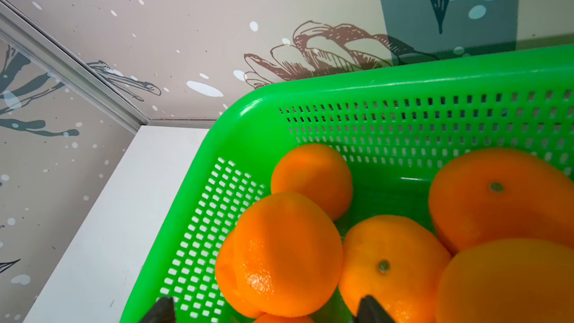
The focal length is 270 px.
Prompt: Does the gripper lie to the right of the green basket near column 567, row 103 in the frame? Return JSON.
Response: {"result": false}

Prompt: As seen in this image, should the gripper go down or up to line up with the green basket near column 567, row 103? Return JSON.
Response: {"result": "up"}

Prompt: Is 20 cm forward too short, in the sense that the gripper's fingertips would stop short of the green basket near column 567, row 103? Return JSON.
Response: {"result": false}

